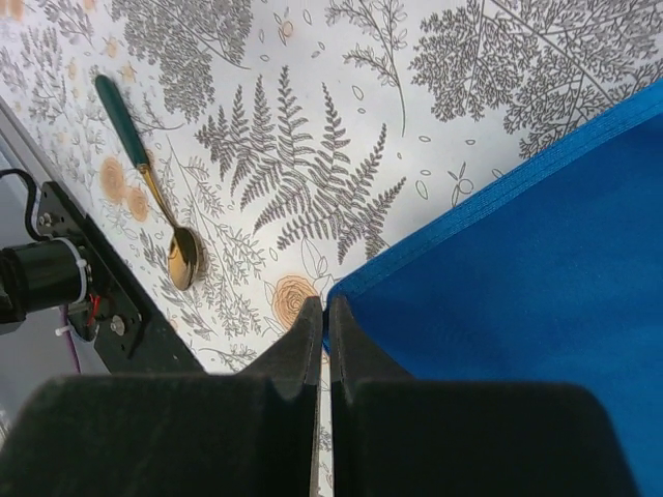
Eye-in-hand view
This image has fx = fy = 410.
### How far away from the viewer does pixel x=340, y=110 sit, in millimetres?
213

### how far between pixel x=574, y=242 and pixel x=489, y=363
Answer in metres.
0.056

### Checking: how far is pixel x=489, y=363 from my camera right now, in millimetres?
159

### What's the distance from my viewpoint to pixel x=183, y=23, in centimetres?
26.7

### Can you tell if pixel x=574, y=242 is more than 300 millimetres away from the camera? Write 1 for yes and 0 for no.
0

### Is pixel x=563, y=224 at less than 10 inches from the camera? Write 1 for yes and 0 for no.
1

